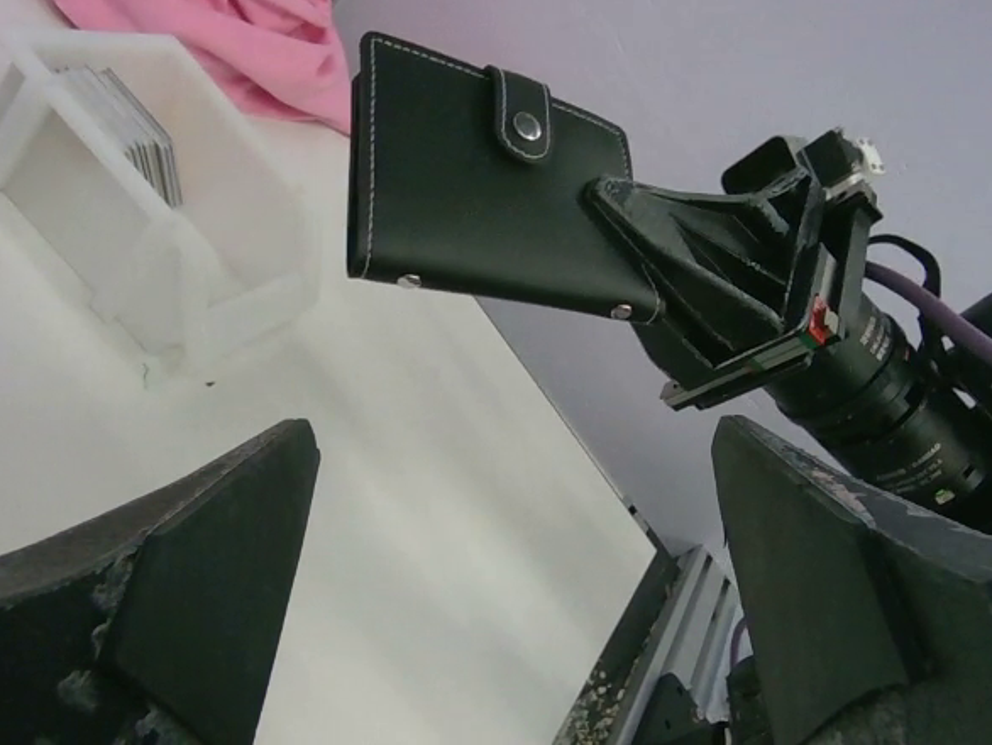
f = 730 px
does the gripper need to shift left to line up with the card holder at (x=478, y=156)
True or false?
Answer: true
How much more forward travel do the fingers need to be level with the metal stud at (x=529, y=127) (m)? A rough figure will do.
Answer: 0.12 m more.
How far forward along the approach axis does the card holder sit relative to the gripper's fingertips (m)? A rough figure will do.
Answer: 0.10 m.
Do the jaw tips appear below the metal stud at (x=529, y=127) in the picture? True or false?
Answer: True.
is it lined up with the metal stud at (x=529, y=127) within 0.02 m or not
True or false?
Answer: true
